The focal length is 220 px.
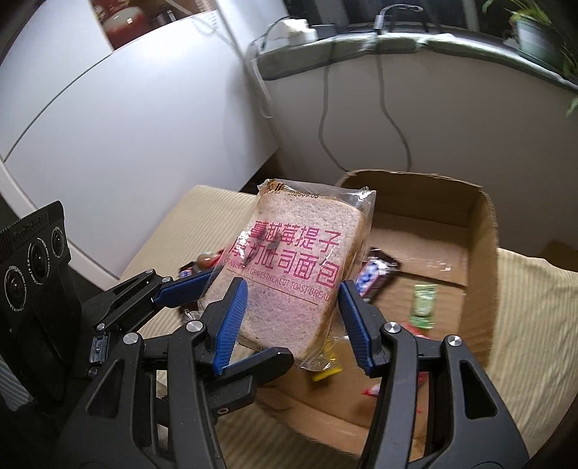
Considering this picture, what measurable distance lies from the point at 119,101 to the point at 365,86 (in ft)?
1.714

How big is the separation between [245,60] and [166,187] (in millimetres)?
415

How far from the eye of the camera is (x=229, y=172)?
59.7cm

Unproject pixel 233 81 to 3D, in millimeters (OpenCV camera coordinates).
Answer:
(-157, -404, 502)

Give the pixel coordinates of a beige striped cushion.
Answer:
(535, 325)

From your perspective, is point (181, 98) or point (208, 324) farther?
point (181, 98)

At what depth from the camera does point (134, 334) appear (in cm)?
6.2

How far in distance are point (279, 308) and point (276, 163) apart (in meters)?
0.725

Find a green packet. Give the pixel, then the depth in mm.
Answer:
(423, 299), 185 mm

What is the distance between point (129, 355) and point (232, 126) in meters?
0.607

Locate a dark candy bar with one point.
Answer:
(376, 274)

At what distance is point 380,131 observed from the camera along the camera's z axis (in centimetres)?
46.3

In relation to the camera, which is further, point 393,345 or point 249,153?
point 249,153

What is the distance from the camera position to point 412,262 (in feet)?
0.699

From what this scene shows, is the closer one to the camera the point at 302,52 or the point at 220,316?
the point at 220,316

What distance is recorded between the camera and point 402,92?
35.7 cm

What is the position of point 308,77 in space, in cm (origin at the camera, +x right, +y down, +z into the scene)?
(4.2, -36.4, 44.6)

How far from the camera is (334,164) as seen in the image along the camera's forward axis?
619 millimetres

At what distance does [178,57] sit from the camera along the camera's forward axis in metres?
0.355

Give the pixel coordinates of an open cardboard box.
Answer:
(484, 253)

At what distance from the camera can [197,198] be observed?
44.3 cm
